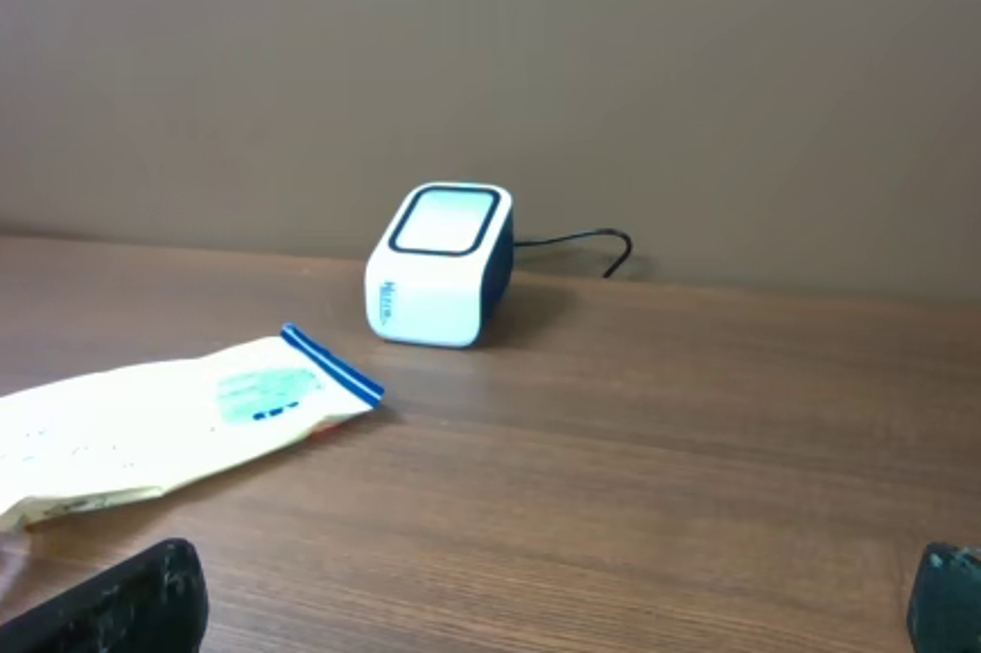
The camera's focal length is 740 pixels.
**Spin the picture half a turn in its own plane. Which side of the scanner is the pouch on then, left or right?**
right

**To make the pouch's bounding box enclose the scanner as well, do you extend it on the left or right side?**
right

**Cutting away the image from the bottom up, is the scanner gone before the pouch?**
no

